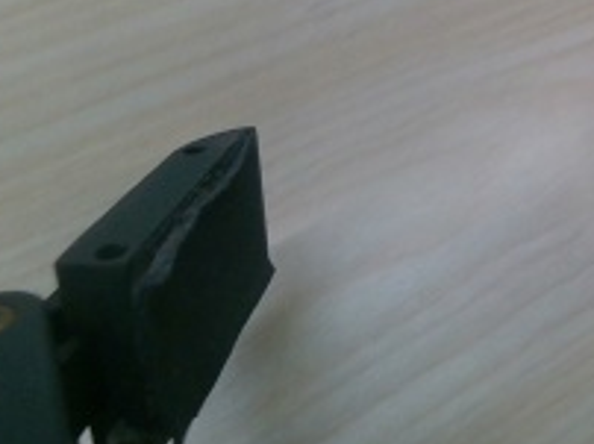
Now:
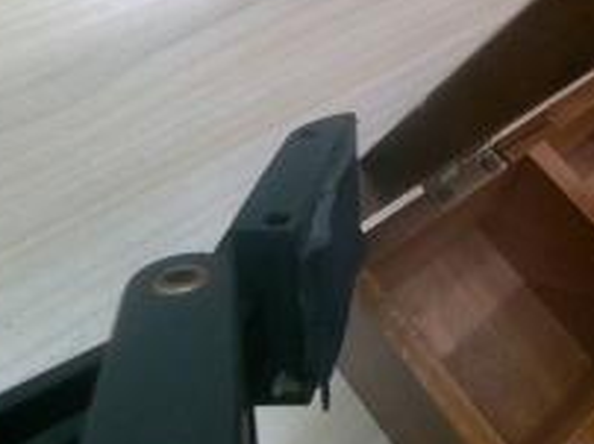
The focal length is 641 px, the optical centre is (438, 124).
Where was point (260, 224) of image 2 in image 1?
on the gripper
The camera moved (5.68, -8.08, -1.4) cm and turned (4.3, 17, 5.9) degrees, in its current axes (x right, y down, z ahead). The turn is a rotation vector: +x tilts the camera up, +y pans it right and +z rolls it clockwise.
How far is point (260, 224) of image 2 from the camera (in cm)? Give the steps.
Match in image 1: it moves with the camera, so can't triangulate
Depth by eye ≈ 7.0 cm
